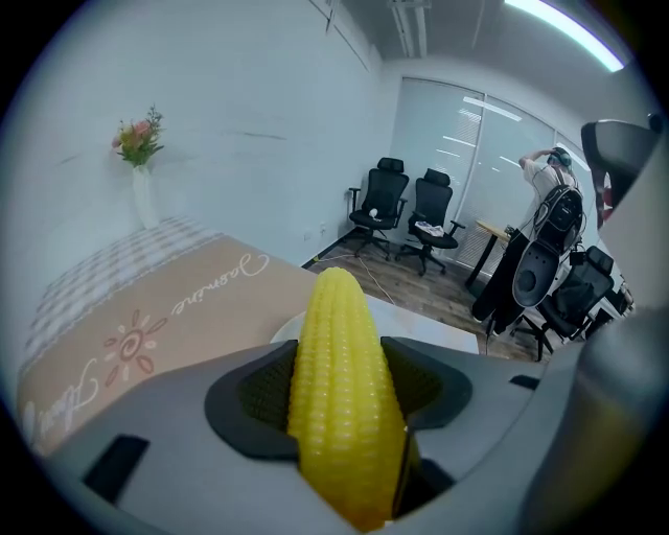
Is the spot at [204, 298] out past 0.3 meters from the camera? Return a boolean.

False

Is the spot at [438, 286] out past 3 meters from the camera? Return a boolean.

False

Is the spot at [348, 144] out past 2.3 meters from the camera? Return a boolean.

False

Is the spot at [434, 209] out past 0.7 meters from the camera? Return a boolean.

True

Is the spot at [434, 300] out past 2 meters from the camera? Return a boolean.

False

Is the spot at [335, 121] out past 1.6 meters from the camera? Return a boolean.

False

